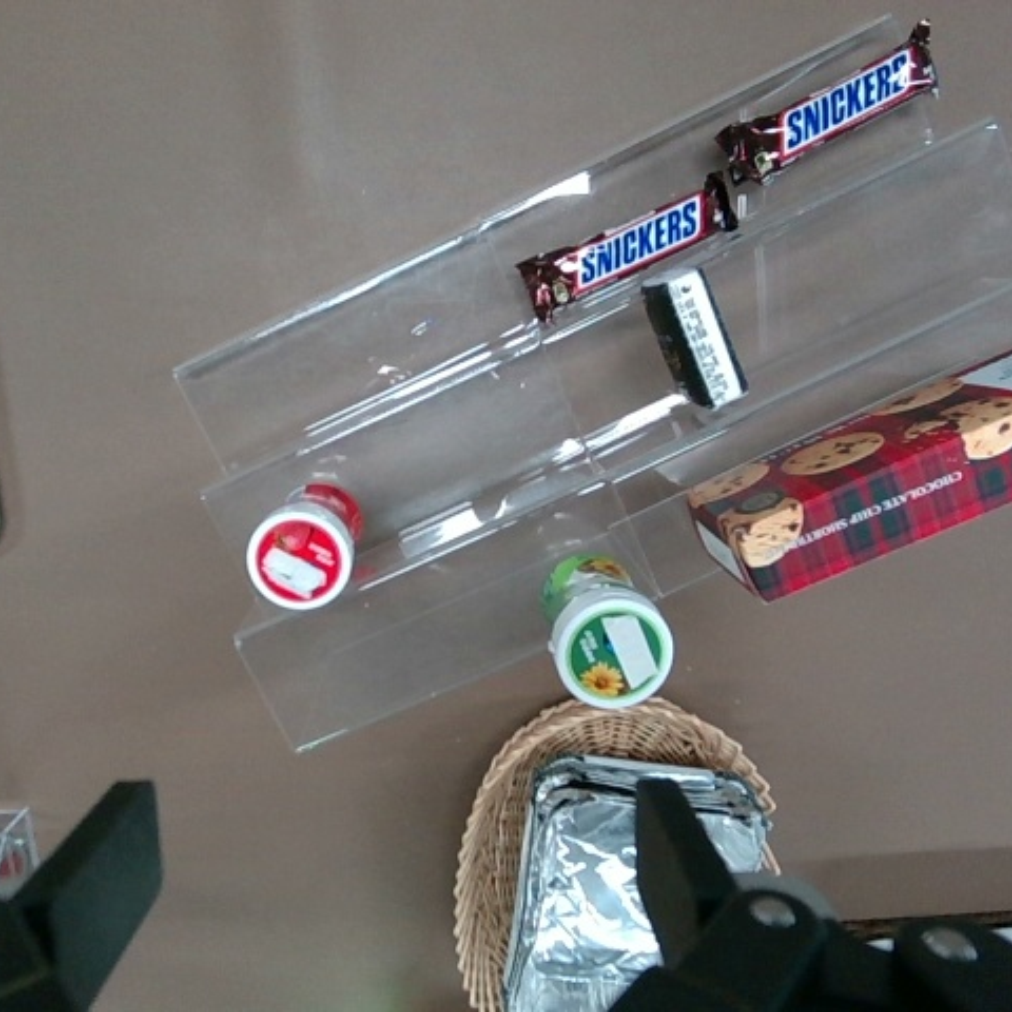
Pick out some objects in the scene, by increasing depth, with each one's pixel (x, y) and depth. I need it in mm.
- green-lidded white container: [610, 646]; 366 mm
- red-labeled white container: [300, 555]; 413 mm
- chocolate bar: [559, 277]; 472 mm
- clear plastic bin: [357, 353]; 553 mm
- silver foil package: [580, 928]; 555 mm
- wicker basket: [658, 730]; 595 mm

